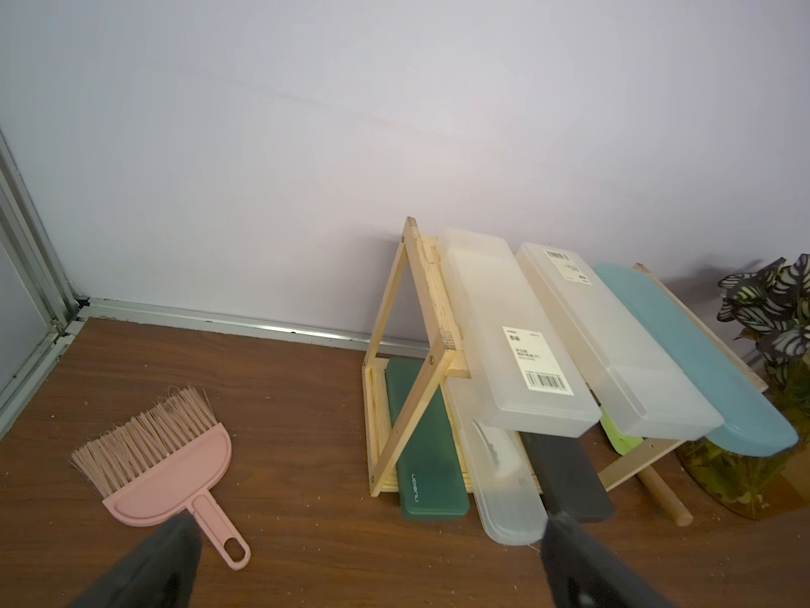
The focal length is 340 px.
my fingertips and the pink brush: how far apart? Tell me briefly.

34.3 cm, roughly.

